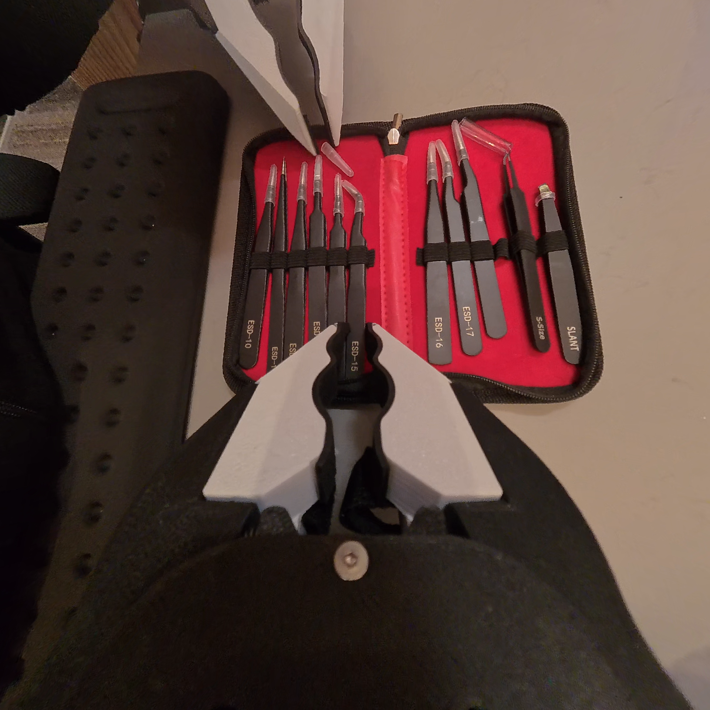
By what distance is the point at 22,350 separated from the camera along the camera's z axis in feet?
0.483

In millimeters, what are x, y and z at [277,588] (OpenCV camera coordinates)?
(-12, 36, 46)

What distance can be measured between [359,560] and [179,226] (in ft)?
0.627

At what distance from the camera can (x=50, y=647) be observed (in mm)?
129

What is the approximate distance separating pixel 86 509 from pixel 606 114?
34.2 cm

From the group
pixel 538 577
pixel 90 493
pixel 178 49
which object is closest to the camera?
pixel 538 577

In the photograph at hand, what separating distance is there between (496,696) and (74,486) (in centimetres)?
18.6

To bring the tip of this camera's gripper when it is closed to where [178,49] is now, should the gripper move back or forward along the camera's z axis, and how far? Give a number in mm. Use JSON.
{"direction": "forward", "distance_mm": 68}

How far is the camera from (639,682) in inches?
1.61

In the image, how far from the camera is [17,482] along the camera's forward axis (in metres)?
0.126

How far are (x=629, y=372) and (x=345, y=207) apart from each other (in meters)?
0.169

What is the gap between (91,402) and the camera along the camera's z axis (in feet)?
0.495

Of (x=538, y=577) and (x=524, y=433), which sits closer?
(x=538, y=577)

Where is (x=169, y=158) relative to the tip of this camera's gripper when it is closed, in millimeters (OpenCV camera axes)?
(-112, -103, 26)

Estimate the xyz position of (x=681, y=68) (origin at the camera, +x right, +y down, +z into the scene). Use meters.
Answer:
(0.185, -0.162, 0.169)

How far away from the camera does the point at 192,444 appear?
0.074 m

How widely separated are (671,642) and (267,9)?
42.7 cm

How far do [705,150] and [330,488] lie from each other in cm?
25.4

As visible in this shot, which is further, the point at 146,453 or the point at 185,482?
the point at 146,453

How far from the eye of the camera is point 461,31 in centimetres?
19.2

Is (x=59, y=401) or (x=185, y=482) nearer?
(x=185, y=482)

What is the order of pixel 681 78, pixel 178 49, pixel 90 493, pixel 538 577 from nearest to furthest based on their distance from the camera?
1. pixel 538 577
2. pixel 90 493
3. pixel 681 78
4. pixel 178 49

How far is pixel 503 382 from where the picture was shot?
0.142 m

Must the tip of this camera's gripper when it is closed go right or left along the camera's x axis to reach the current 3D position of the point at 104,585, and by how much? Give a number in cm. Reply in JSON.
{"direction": "left", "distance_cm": 4.2}

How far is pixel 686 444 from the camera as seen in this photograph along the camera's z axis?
0.134 m

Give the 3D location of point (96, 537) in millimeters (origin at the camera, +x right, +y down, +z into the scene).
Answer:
(-119, 84, 137)

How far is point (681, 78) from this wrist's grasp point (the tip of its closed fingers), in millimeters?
232
